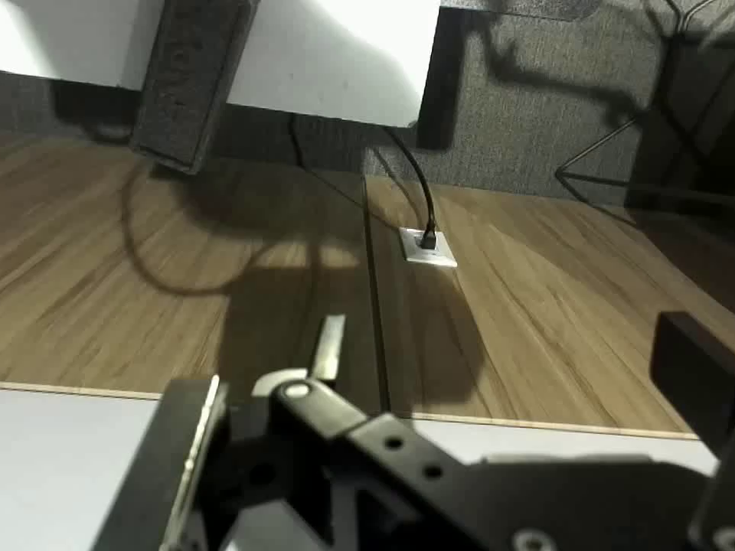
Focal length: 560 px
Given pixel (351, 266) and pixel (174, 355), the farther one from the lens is pixel (351, 266).
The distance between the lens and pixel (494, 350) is 657 mm.
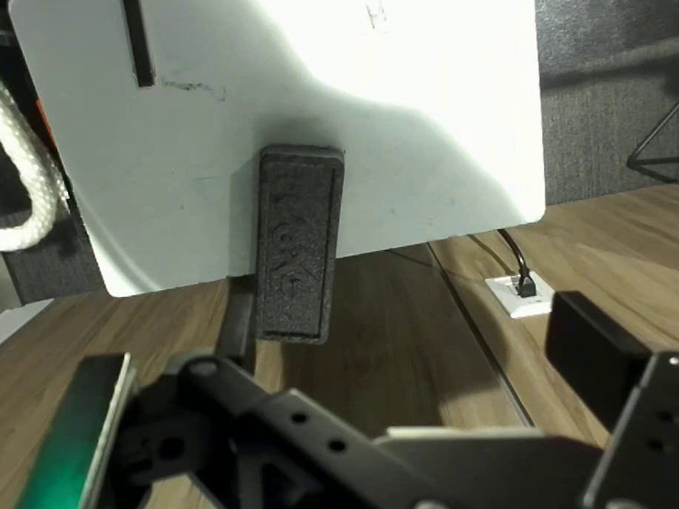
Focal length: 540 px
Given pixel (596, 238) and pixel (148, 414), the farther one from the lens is pixel (596, 238).
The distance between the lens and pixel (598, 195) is 1216 mm.
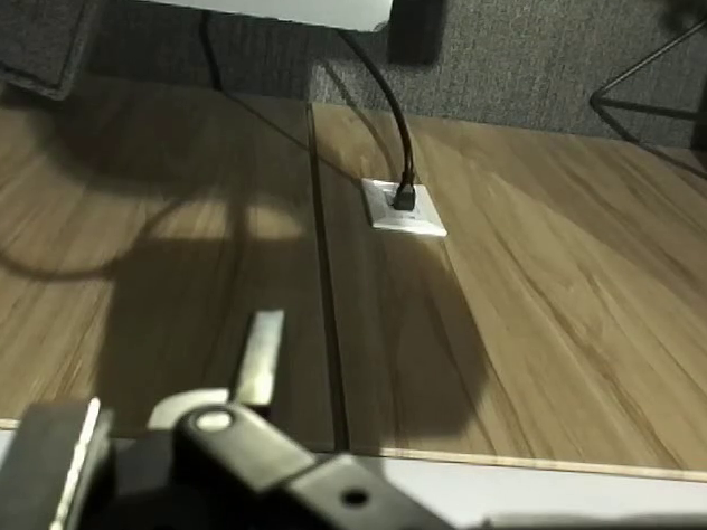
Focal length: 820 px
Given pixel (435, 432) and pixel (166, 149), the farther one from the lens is pixel (166, 149).
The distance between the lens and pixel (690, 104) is 1313 mm.
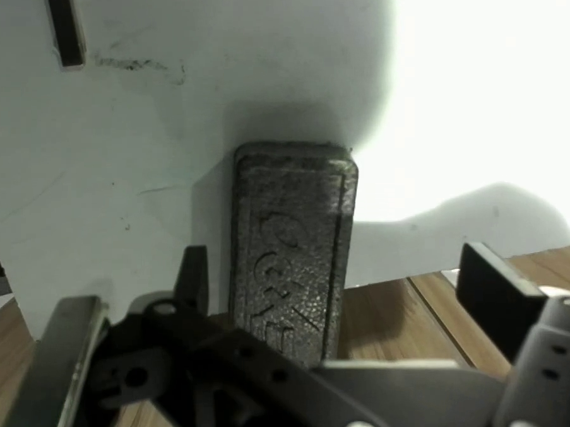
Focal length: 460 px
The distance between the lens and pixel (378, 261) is 230 mm.
